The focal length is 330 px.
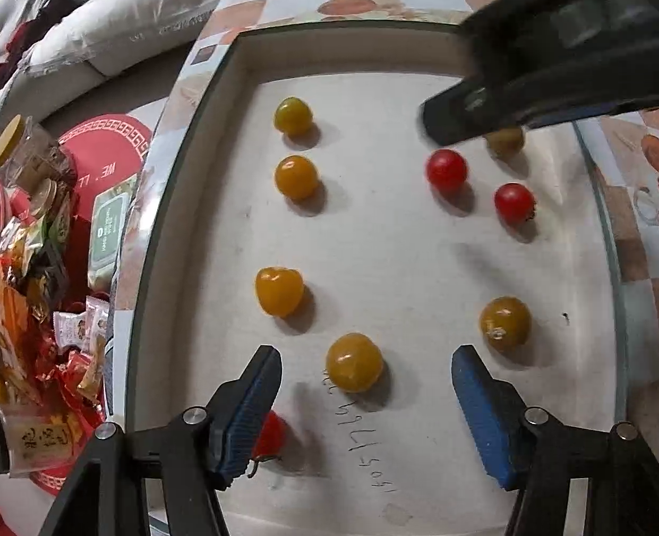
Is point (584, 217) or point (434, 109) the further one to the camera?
point (584, 217)

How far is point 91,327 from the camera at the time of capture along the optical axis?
12.83 inches

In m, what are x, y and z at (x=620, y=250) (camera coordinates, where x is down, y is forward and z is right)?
(-0.010, 0.134, 0.167)

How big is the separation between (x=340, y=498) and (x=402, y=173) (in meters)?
0.161

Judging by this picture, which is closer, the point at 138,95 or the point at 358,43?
the point at 358,43

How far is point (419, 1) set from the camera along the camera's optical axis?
8.61 inches

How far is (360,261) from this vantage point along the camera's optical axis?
0.492ft

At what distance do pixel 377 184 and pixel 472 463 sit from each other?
0.142m

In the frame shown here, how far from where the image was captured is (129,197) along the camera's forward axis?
36.6 cm

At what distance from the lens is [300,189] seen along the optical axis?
15.4cm

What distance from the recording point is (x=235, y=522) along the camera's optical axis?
4.61 inches

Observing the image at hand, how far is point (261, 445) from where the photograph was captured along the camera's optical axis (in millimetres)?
115

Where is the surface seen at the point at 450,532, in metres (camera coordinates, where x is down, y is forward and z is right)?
(0.121, 0.106, 0.051)

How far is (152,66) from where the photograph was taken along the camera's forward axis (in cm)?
109.7

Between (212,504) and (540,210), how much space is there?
183 mm

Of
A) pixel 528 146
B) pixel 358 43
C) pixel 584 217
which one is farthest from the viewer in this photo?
pixel 358 43

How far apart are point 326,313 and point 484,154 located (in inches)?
4.76

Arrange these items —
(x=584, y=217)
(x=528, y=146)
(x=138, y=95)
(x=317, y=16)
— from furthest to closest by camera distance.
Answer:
(x=138, y=95), (x=317, y=16), (x=528, y=146), (x=584, y=217)

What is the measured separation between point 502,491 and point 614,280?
10.8 centimetres

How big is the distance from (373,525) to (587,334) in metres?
0.133

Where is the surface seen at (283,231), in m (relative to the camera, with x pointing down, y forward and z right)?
(-0.018, 0.161, -0.023)

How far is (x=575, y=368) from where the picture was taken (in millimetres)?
119

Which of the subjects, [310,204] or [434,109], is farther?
[310,204]
